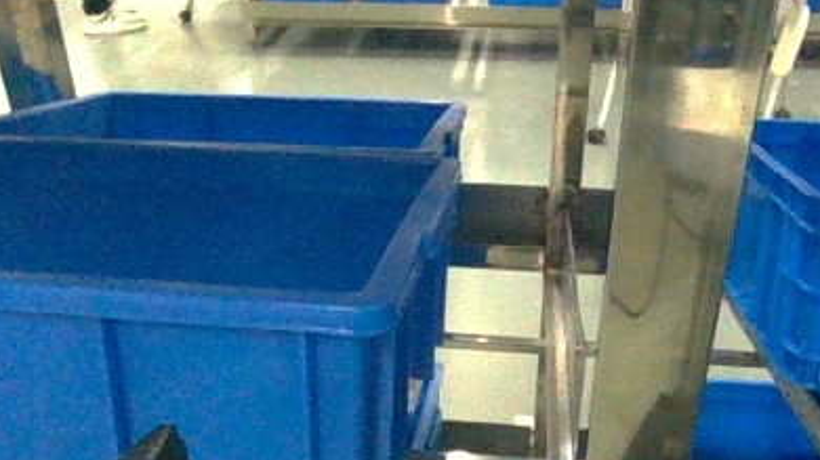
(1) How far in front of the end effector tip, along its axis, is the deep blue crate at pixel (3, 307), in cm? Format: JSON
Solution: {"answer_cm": 25.7}
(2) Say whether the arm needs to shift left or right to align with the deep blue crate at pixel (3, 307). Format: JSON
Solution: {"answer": "left"}
